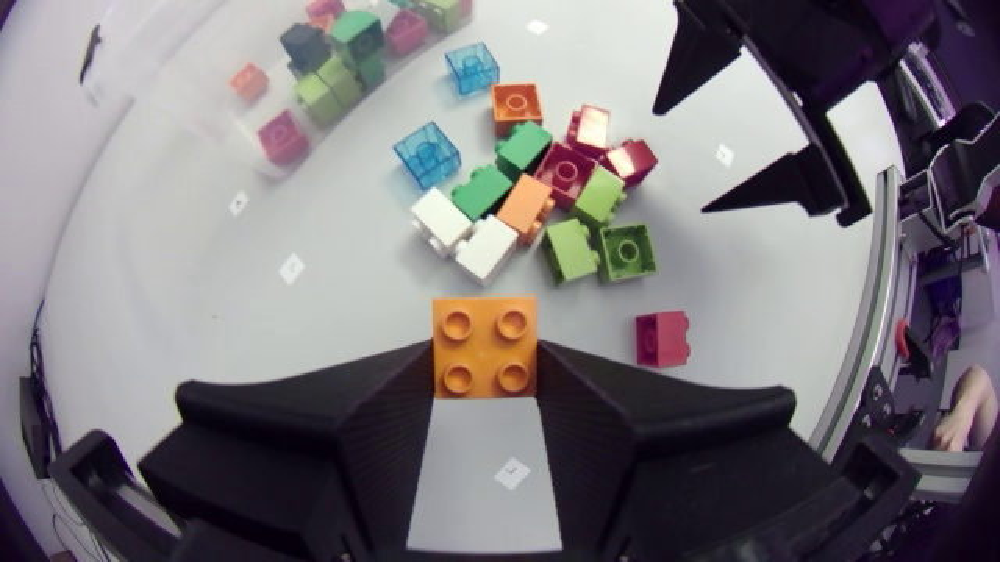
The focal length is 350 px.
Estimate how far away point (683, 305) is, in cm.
20.8
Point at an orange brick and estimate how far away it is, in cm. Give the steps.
Location: (486, 347)
Opposite edges: (484, 297), (484, 397)
Size in the image = 397 - 297 = 100 px
Physical size ≈ 3.1 cm
Distance = focal length × physical size / size in the image = 350 × 3.1 / 100 = 10.8 cm
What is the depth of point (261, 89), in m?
0.158
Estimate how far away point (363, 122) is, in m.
0.246
